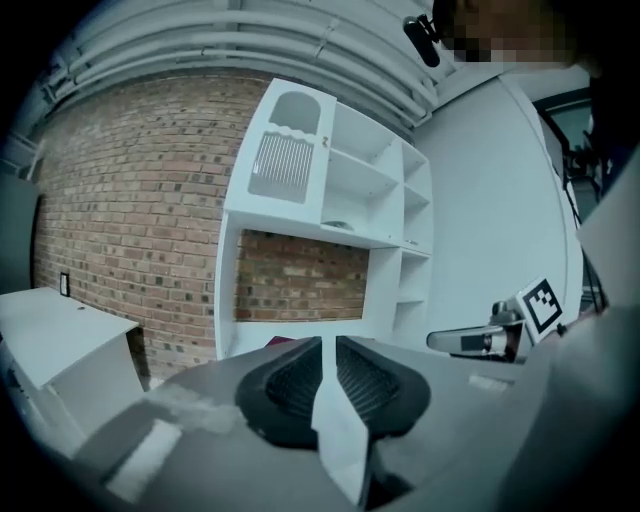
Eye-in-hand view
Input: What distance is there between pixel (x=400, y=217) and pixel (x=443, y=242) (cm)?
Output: Close to 60.9 cm.
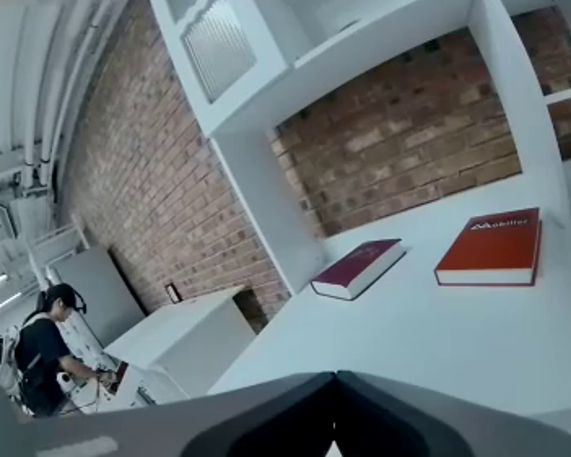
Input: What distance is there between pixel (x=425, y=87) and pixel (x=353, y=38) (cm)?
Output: Close to 31.5 cm.
